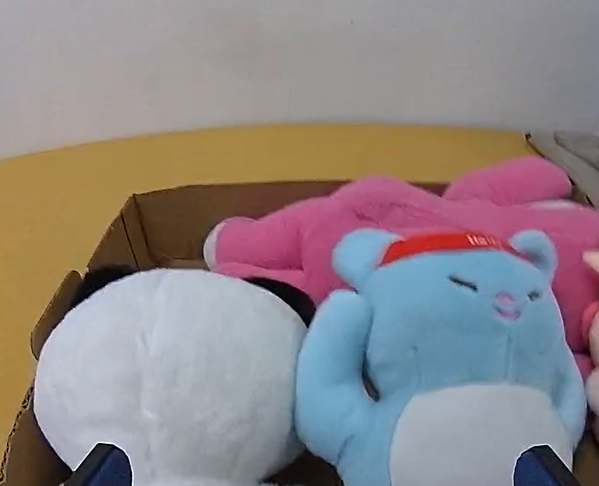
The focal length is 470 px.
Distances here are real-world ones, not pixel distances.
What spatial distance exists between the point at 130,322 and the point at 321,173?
0.48 meters

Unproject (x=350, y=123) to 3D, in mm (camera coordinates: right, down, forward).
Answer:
(92, -225, 846)

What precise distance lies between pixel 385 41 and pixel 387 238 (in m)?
0.63

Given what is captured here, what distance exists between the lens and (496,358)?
190 mm

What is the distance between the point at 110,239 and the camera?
0.36 m

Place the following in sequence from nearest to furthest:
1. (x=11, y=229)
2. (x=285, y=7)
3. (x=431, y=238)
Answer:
(x=431, y=238), (x=11, y=229), (x=285, y=7)

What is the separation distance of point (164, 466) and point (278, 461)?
0.06m

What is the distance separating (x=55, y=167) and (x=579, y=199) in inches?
30.83

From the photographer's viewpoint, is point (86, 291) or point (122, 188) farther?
point (122, 188)

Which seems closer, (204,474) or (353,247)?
(204,474)

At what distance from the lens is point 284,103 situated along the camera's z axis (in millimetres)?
823

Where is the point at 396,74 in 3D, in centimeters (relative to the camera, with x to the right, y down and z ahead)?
(17.1, -31.2, 79.9)

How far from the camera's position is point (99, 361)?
0.19 meters

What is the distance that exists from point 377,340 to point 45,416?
171 millimetres

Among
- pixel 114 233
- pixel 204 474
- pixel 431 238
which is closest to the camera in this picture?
pixel 204 474

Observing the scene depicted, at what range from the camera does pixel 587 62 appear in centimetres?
77.1

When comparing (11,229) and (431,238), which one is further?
(11,229)

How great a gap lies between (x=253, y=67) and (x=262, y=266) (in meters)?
0.54

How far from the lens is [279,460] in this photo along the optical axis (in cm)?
20.8

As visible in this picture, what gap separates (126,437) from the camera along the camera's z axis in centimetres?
17.8

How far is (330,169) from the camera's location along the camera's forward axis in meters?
0.67

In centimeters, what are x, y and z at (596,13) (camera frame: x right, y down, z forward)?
(57.6, -48.8, 71.2)

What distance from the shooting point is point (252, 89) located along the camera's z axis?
2.640ft
